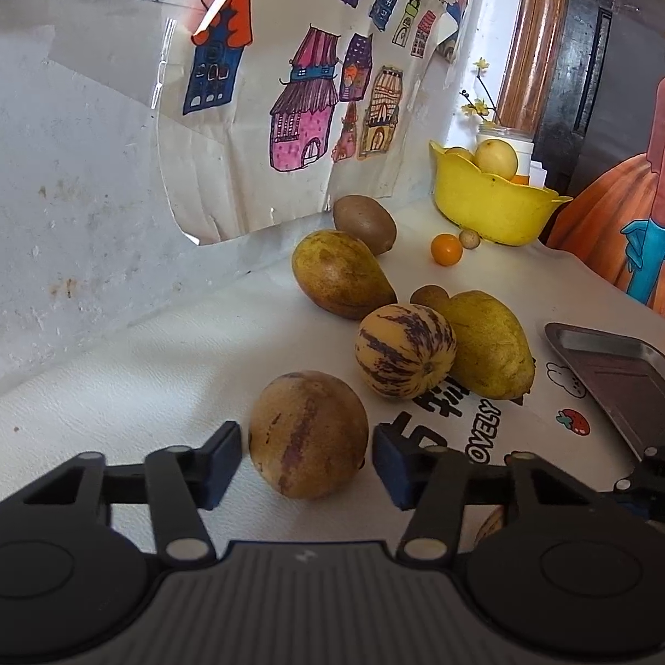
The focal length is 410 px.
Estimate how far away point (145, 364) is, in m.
0.196
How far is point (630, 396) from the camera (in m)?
0.269
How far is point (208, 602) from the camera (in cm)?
4.7
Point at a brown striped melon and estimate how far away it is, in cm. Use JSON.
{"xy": [308, 436], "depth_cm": 13.9}
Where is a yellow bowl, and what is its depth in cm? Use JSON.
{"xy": [494, 206], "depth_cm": 46.3}
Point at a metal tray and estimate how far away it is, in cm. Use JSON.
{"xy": [631, 386], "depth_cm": 28.1}
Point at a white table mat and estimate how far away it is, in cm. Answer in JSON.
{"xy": [128, 392], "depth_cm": 17.8}
